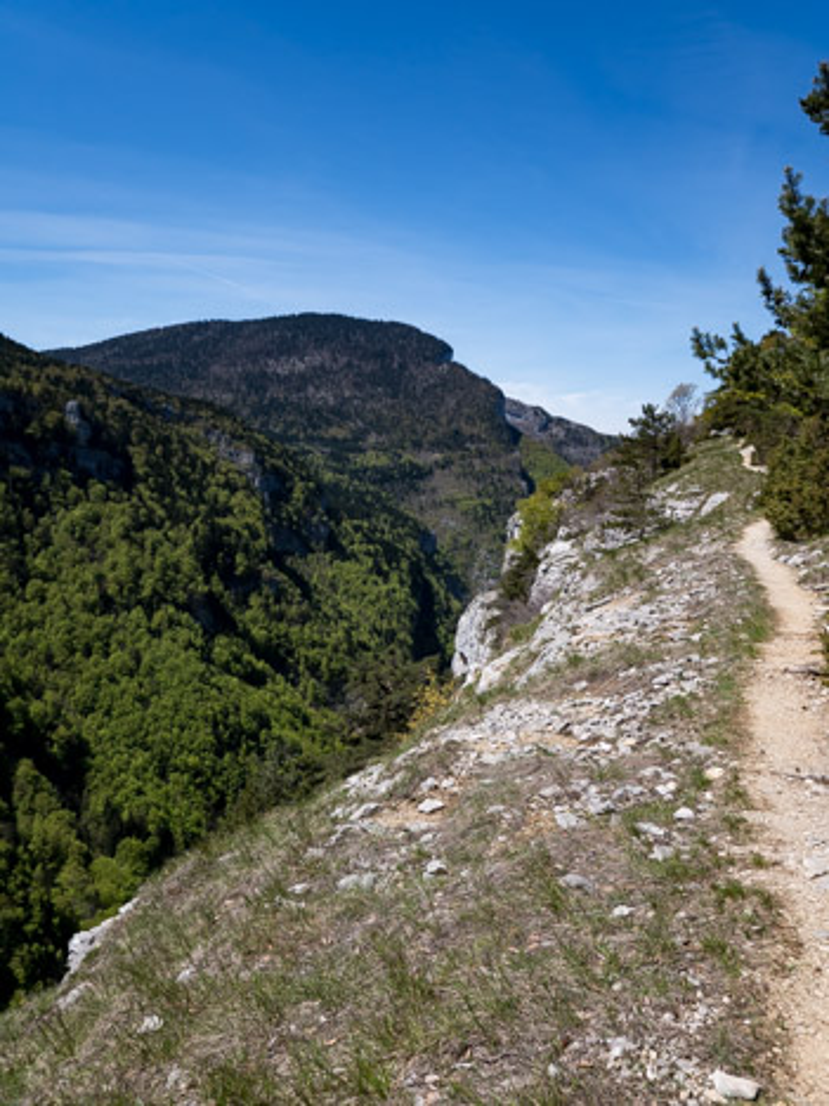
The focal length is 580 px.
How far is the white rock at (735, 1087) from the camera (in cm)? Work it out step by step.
Endpoints: (710, 1078), (759, 1092)
True size ≈ 32.5 cm
Size in the image = sqrt((759 - 710)^2 + (1092 - 1078)^2) = 51 px
Distance from the camera = focal length * true size / size in the image = 580 * 32.5 / 51 = 369.6 cm
